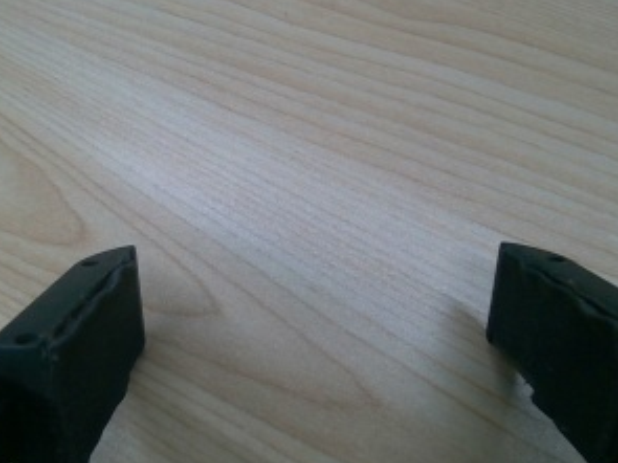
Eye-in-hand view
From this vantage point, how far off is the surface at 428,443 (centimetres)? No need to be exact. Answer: approximately 9cm
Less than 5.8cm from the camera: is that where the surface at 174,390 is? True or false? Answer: false
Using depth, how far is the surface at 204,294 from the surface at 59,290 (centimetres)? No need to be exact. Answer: approximately 4cm
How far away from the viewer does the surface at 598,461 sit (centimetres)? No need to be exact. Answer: approximately 7cm
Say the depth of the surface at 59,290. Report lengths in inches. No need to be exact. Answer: approximately 3in
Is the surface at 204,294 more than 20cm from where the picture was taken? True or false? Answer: false
